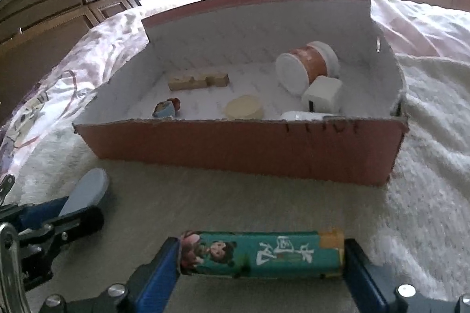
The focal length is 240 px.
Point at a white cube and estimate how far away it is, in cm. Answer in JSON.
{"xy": [323, 92], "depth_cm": 16.6}
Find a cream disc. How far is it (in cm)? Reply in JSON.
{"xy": [244, 106], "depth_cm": 19.1}
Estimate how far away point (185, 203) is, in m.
0.16
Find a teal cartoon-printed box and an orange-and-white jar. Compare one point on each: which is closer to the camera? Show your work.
Teal cartoon-printed box: pixel (262, 254), depth ≈ 10.5 cm
Orange-and-white jar: pixel (305, 65), depth ≈ 17.4 cm
Compare the depths: 10.5 < 17.4
Answer: teal cartoon-printed box
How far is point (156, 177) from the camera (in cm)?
18.1
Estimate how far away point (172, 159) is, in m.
0.18
